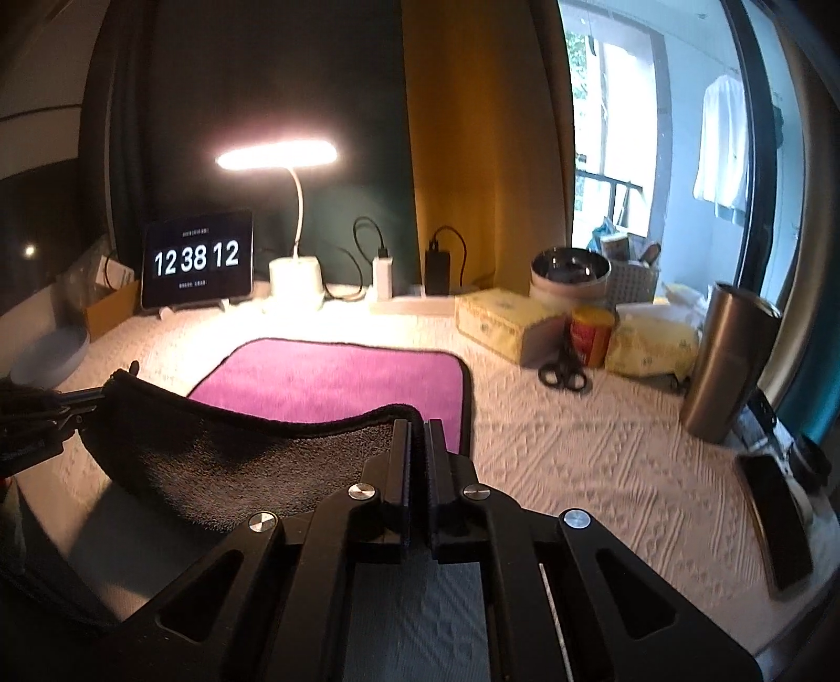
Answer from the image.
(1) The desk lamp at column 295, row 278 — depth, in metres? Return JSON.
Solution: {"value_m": 0.51}
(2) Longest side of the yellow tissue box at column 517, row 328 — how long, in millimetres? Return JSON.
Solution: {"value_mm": 143}
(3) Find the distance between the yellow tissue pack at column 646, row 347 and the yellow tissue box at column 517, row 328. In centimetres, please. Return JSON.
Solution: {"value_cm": 16}
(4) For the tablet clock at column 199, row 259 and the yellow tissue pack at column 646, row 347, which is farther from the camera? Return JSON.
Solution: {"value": "tablet clock"}
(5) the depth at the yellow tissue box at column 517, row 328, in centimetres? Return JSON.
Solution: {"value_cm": 35}
